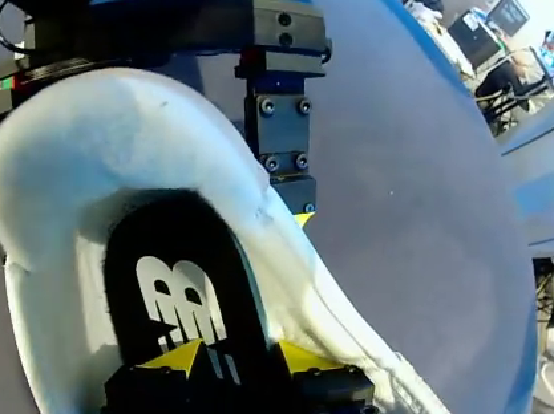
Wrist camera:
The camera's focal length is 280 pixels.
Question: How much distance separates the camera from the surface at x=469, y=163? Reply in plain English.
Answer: From the viewpoint of this photo, the surface at x=469, y=163 is 0.243m away.

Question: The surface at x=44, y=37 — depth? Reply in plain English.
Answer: Along the camera's viewing axis, the surface at x=44, y=37 is 0.049m out.

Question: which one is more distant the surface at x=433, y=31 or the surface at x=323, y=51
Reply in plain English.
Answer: Comparing how far the surface at x=433, y=31 and the surface at x=323, y=51 are from the camera, the farther is the surface at x=433, y=31.

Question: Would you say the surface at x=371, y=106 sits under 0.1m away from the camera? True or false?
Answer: false

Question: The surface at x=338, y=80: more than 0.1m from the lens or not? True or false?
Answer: true

